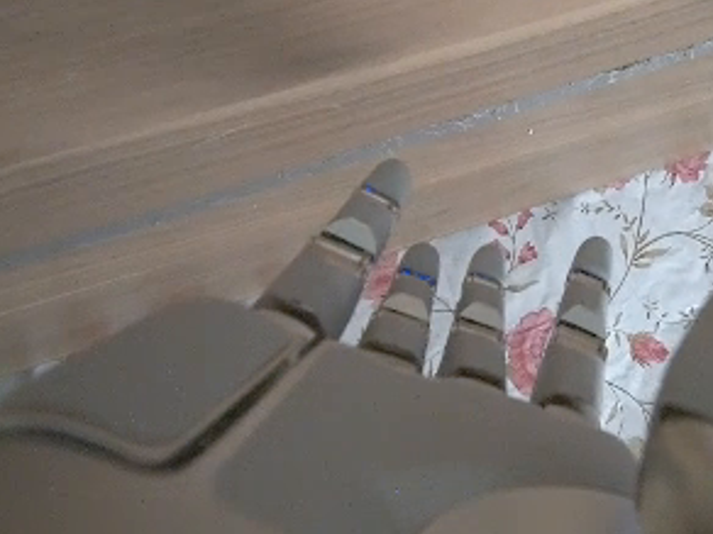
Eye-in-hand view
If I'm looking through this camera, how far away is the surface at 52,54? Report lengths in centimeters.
The camera is 23.3 cm from the surface at 52,54.
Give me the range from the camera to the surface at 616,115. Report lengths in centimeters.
It's roughly 38.1 cm from the lens.
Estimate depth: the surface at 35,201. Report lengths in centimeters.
It's 33.6 cm away.
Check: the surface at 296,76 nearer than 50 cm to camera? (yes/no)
Yes.
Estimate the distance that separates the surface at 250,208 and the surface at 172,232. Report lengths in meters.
Roughly 0.051 m in a straight line.
